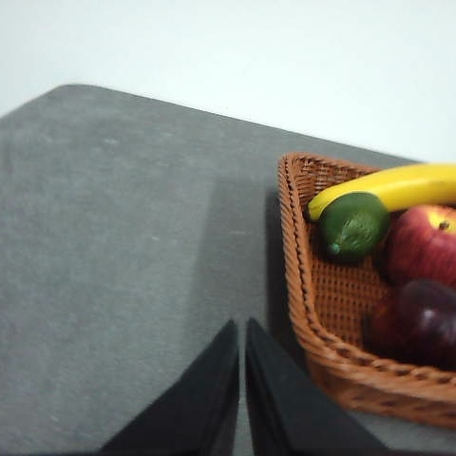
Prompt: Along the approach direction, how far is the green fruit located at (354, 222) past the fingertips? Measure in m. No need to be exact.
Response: 0.23

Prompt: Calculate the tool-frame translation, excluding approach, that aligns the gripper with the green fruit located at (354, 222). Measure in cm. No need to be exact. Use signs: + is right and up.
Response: (+9, -5)

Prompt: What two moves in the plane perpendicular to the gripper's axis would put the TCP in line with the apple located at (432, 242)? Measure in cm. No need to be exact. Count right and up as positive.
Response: (+14, -5)

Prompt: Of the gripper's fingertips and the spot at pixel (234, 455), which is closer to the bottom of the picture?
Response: The spot at pixel (234, 455).

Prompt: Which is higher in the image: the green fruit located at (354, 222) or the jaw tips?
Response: The green fruit located at (354, 222).

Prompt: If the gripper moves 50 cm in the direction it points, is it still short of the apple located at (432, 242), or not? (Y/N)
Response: N.

